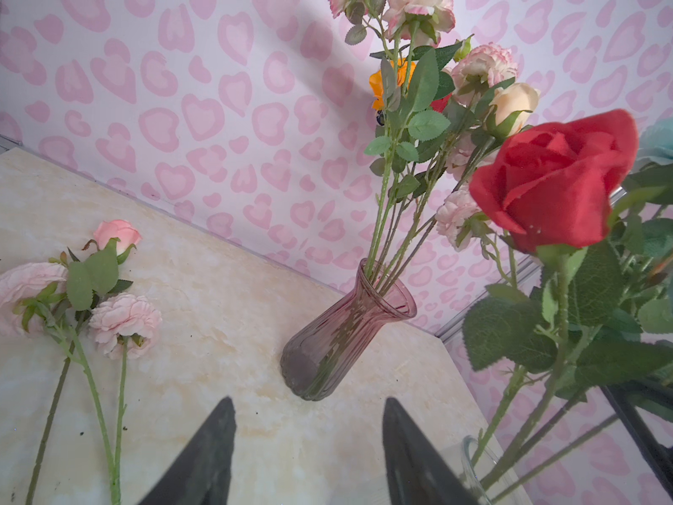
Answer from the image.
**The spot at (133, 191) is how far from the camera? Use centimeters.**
51.7 cm

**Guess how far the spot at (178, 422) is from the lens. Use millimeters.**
306 mm

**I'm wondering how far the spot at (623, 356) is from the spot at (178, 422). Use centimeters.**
39.0 cm

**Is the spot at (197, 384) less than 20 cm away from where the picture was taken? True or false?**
false

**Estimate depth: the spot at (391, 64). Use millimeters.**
343 mm

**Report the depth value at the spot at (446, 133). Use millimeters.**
402 mm

